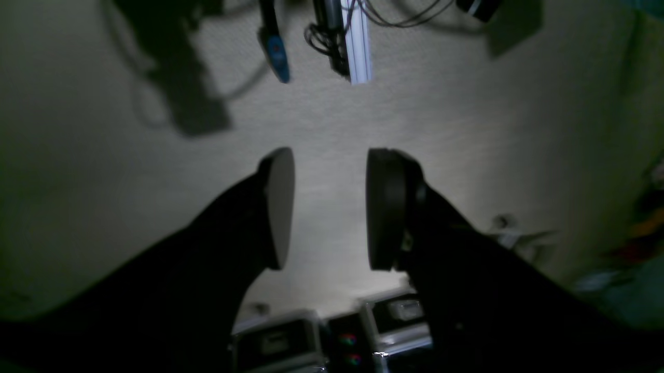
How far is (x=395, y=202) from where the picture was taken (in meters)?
0.084

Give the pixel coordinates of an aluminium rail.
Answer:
(358, 46)
